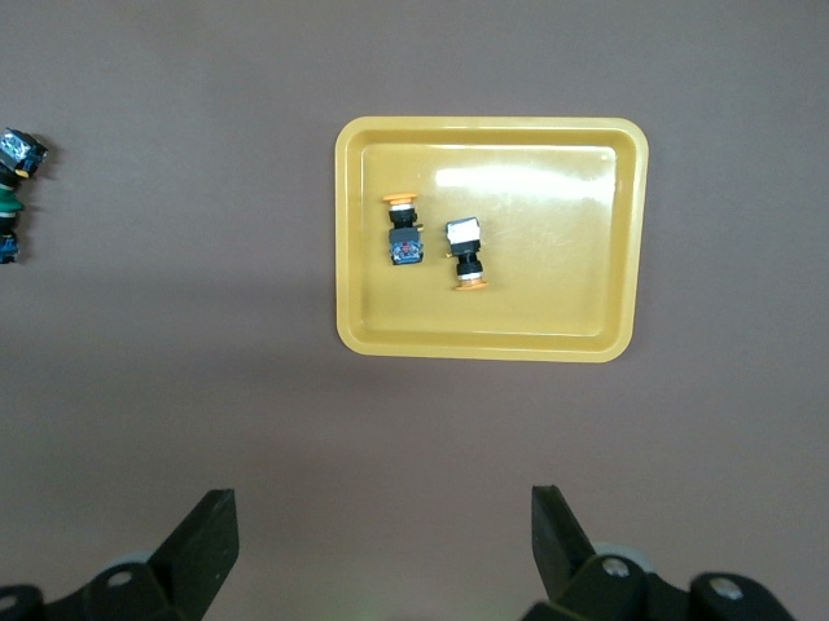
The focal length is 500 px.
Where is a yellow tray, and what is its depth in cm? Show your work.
Pixel: (558, 304)
Opposite edges: (336, 237), (640, 241)
Apparent size = √((640 - 336)² + (241 - 237)²) = 304 px
Real size ≈ 33.4 cm
Depth = focal length · real size / apparent size = 500 · 33.4 / 304 = 54.9 cm
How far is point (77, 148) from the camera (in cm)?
59.2
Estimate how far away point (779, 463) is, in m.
0.59
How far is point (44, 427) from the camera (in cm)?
65.7
